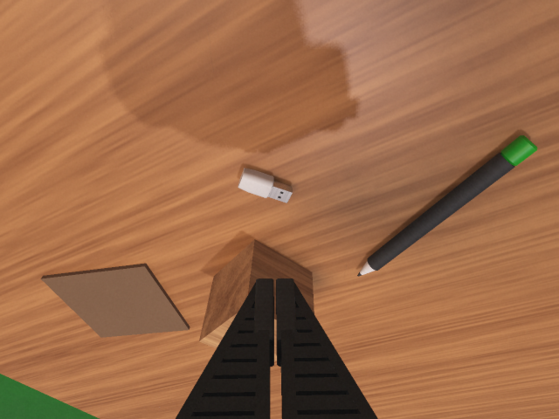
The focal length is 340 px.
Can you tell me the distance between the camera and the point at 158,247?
235 mm

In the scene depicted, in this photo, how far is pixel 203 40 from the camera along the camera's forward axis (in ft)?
0.487

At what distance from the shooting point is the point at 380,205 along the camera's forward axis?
20.4 cm

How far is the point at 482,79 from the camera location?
0.155 metres

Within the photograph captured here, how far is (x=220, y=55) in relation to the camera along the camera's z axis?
15.2 centimetres

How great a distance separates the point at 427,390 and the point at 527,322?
0.141 meters

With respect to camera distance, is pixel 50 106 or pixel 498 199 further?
pixel 498 199

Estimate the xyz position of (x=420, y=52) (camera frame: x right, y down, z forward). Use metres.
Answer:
(0.061, -0.068, 0.149)

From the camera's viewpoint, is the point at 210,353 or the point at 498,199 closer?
the point at 498,199

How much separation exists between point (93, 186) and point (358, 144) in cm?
15.4

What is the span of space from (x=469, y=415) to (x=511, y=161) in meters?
0.372

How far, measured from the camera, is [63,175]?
0.198m

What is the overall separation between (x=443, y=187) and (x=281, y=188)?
0.092 meters

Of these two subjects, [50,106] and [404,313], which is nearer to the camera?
[50,106]

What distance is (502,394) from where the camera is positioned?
1.203ft

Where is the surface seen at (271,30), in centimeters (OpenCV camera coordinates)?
(-0.4, -7.6, 14.5)

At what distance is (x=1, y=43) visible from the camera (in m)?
0.152
